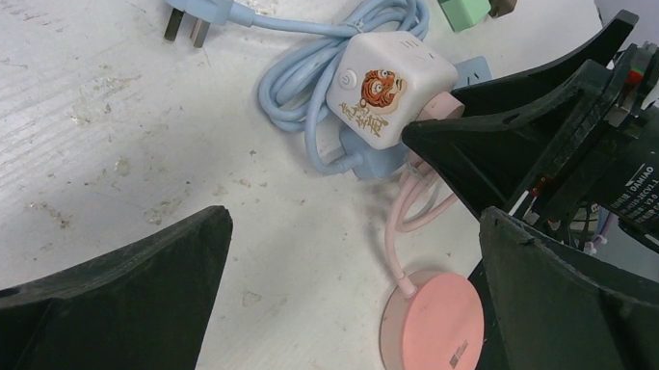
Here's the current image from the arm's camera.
Q: does the gripper need to shift right to line up with the white rounded plastic cube socket seen at (x=394, y=74)
1) Yes
2) No
A: 1)
Q: Quick check: fingertips to the white rounded plastic cube socket seen at (x=394, y=74), along the approach axis, how far?
1) 4.6 inches
2) 9.1 inches
A: 1)
